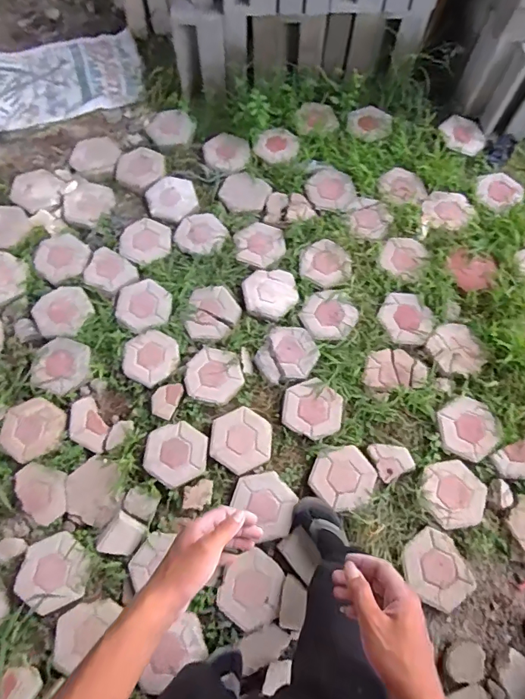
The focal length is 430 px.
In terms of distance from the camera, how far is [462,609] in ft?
4.126

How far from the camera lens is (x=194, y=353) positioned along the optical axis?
61.55 inches

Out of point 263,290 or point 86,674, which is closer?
point 86,674

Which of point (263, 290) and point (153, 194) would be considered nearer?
point (263, 290)

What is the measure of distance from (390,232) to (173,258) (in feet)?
2.872

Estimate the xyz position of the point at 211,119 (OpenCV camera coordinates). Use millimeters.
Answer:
(-236, -1057, 1975)

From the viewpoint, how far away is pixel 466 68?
5.915ft

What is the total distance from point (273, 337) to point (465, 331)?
68.8cm

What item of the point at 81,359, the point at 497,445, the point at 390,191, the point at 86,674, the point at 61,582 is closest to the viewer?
the point at 86,674

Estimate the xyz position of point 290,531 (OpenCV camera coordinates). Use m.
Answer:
(0.087, 0.562, 1.328)

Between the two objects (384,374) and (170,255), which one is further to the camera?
(170,255)

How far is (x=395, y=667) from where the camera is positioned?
1.276 ft

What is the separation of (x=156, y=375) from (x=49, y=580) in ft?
2.293

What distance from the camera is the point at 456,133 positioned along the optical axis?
1.831 metres

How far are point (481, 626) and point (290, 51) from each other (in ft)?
7.237

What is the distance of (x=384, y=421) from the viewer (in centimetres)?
147.1

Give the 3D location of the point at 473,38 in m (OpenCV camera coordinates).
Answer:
(0.852, -1.256, 1.740)

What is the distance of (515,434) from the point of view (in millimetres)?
1415

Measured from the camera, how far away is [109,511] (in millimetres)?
1374

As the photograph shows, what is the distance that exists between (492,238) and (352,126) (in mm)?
785

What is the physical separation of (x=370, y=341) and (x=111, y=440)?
953 millimetres

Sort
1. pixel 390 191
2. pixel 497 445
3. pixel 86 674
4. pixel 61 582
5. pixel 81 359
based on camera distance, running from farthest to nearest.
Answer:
pixel 390 191
pixel 81 359
pixel 497 445
pixel 61 582
pixel 86 674

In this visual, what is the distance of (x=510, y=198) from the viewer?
172.3cm
